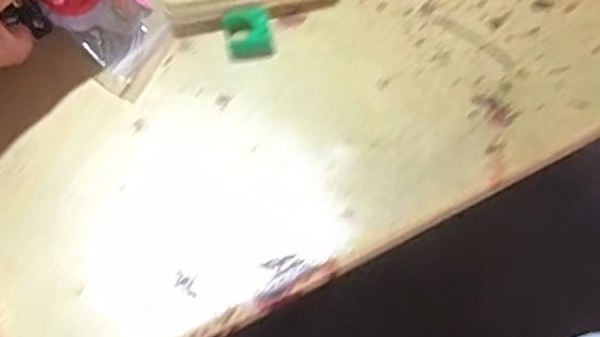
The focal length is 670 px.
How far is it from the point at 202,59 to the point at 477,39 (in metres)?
0.16

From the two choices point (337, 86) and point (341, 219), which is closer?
point (341, 219)

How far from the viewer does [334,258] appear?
1.062 ft

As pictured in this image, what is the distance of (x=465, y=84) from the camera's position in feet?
1.23

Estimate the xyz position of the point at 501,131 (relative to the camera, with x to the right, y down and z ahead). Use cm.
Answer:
(10.6, -2.0, 35.7)

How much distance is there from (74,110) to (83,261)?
0.09 meters

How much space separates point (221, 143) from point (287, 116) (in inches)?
1.55

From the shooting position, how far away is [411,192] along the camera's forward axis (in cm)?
33.8

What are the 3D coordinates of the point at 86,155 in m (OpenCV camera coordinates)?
(-0.114, -0.007, 0.353)

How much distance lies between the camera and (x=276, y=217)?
0.33 metres

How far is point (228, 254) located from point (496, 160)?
144 mm

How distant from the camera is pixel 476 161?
34.7cm

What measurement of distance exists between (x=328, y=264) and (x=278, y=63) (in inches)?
4.86

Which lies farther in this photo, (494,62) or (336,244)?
(494,62)

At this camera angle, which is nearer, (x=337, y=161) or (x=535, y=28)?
(x=337, y=161)

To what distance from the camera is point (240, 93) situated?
0.37 metres

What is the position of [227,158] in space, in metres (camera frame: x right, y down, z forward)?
(-0.038, -0.005, 0.352)

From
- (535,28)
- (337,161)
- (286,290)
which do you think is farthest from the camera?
(535,28)

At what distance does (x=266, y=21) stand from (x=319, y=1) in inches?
1.47

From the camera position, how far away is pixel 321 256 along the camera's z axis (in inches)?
12.74

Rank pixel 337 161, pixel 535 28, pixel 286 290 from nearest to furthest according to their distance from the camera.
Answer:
1. pixel 286 290
2. pixel 337 161
3. pixel 535 28

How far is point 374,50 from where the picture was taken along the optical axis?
15.17 inches

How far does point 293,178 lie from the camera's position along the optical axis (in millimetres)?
347
